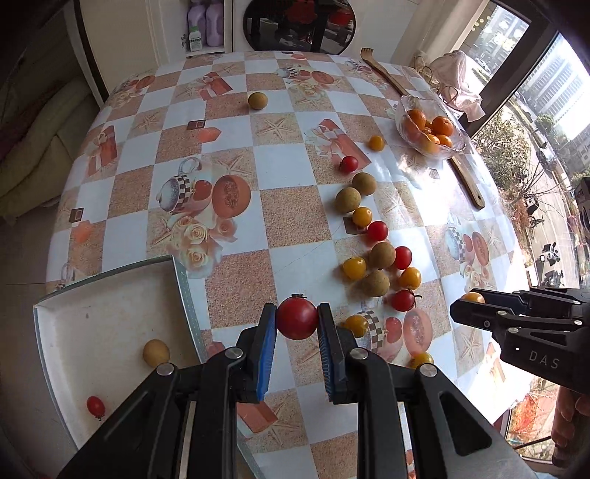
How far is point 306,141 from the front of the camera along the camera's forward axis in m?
0.26

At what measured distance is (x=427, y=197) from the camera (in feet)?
0.86

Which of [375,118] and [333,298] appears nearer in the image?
[333,298]

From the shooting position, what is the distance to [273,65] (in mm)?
319

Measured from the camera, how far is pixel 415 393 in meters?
0.06

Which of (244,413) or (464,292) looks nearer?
(244,413)

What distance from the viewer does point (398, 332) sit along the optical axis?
0.660 feet

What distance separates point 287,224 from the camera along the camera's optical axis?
220 mm

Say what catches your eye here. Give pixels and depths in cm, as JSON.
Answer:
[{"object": "round red tomato", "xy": [297, 319], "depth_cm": 11.4}, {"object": "bench", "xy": [280, 228], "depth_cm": 21.7}]

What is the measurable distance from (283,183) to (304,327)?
166mm

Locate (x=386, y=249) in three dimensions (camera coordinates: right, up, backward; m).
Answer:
(0.084, 0.002, -0.203)

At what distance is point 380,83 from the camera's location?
13.75 inches

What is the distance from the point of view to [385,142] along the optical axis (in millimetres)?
281

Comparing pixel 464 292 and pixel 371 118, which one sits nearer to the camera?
pixel 464 292

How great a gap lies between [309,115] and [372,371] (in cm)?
31.1

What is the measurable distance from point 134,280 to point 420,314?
0.29m

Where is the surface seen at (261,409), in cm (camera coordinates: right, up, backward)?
(-3.1, -13.9, -16.3)

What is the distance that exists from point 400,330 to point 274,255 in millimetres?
145
